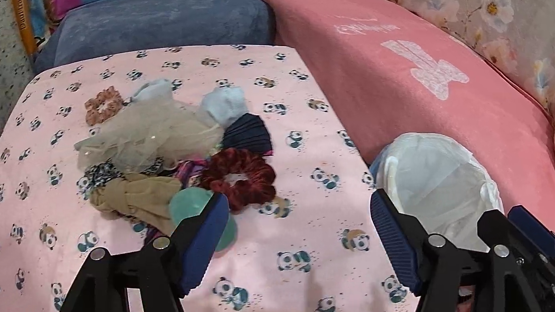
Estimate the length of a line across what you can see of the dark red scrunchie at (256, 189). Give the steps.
Physical size: about 7.9 cm
Edge pixels: (211, 157), (269, 200)
Size in pixels = sqrt((269 - 211)^2 + (200 - 157)^2) = 72 px
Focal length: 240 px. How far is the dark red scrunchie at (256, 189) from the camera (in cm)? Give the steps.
Distance from the camera = focal length * physical size / size in pixels = 240 * 7.9 / 72 = 26.3 cm
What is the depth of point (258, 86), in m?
0.410
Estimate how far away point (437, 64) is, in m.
0.584
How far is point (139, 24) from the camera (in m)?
0.510
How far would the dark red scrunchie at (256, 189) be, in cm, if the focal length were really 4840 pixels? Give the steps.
Distance from the camera = focal length * physical size / size in pixels = 4840 * 7.9 / 72 = 531.1 cm
